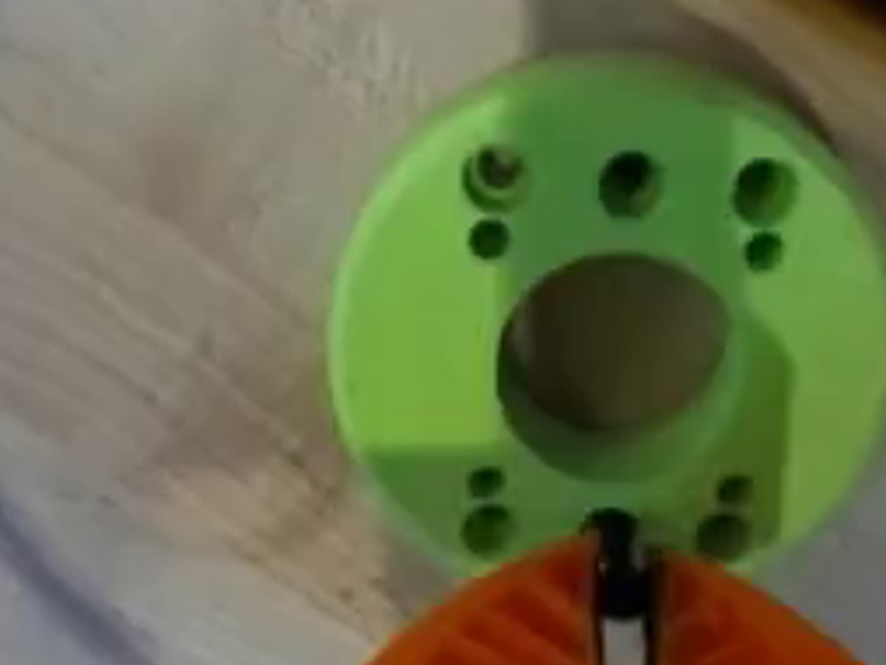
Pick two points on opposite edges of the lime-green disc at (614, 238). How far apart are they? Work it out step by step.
Physical span: about 6.9 cm
Edges: (614, 57), (614, 509)
Span in the image = 509 - 57 = 452 px
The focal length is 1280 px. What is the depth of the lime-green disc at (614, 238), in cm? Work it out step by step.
Depth = focal length * physical span / span in the image = 1280 * 6.9 / 452 = 19.5 cm
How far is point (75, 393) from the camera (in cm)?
21.5
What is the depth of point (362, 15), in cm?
18.7
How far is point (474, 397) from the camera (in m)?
0.196
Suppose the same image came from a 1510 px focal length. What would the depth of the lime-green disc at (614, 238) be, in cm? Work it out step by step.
Depth = focal length * physical span / span in the image = 1510 * 6.9 / 452 = 23.1 cm
